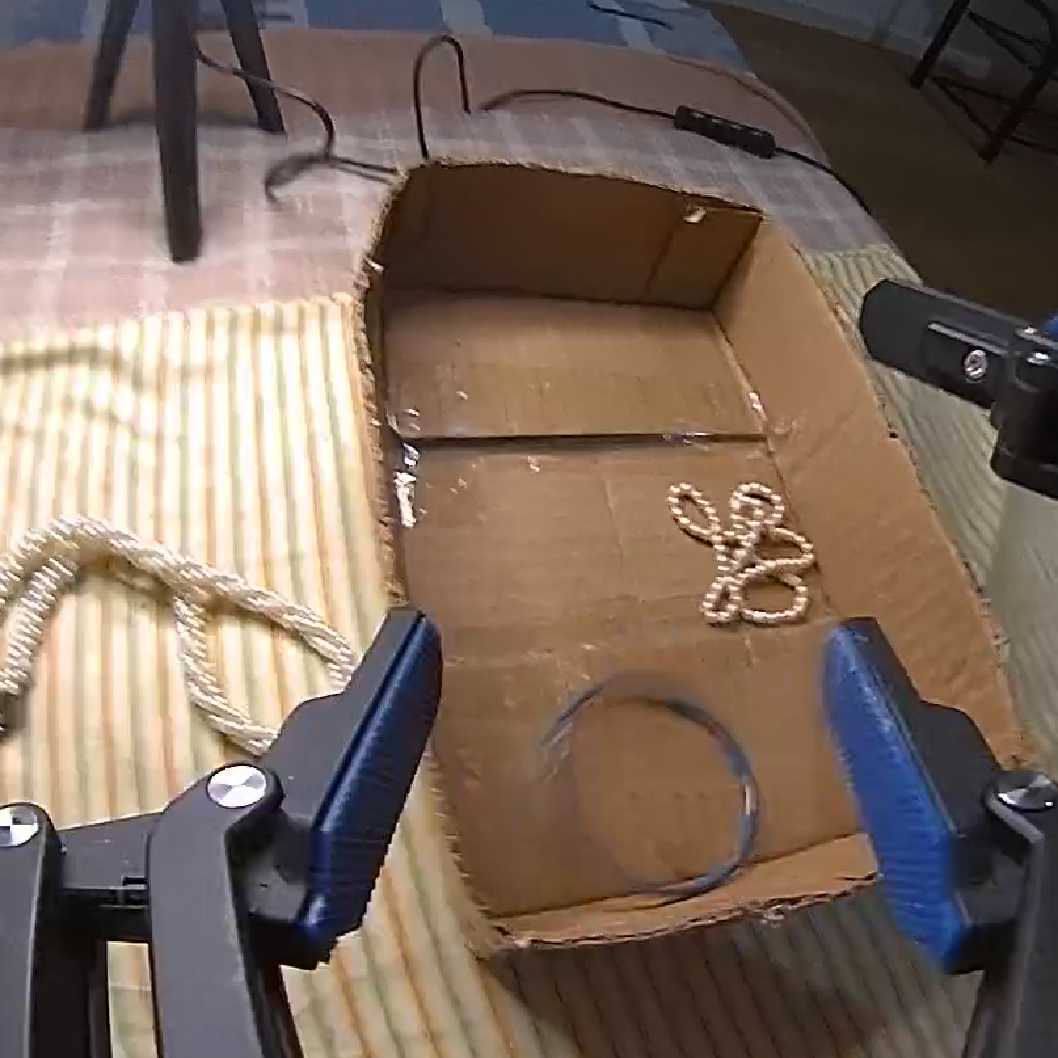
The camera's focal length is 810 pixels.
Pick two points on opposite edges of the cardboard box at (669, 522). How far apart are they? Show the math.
Real span ≈ 18.1 cm
Edge pixels: (395, 582), (913, 470)
Span in pixels = sqrt((913 - 395)^2 + (582 - 470)^2) = 530 px
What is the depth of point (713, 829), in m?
0.225
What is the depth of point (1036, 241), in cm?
150.1
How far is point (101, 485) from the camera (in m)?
0.232
